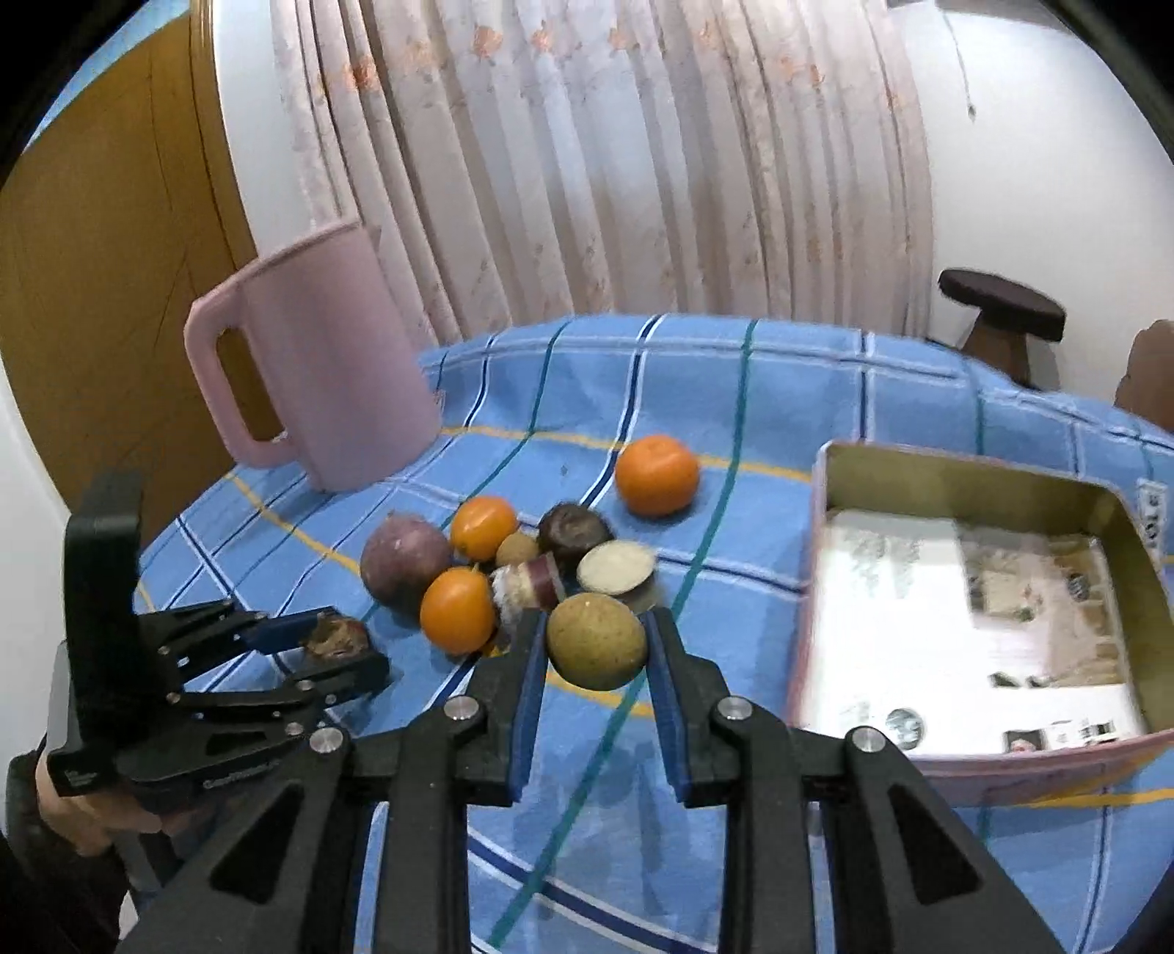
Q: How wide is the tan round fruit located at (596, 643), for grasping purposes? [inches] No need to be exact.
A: 1 in
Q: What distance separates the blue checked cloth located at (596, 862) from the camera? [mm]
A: 117 mm
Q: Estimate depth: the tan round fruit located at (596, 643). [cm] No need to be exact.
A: 11 cm
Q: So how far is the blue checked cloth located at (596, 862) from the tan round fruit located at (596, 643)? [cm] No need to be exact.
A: 9 cm
